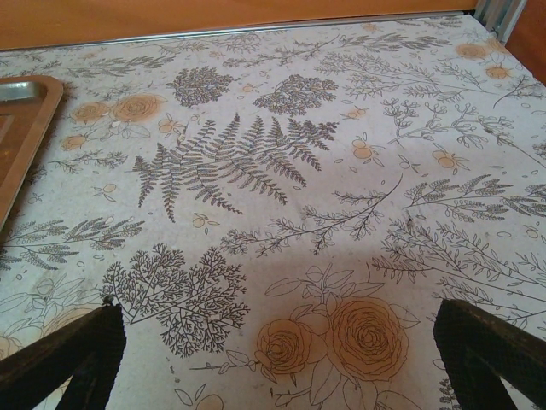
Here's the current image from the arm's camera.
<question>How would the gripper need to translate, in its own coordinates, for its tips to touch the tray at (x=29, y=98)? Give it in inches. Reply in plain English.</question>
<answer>Move the gripper 8.7 in left, 1.0 in up and 9.2 in forward.</answer>
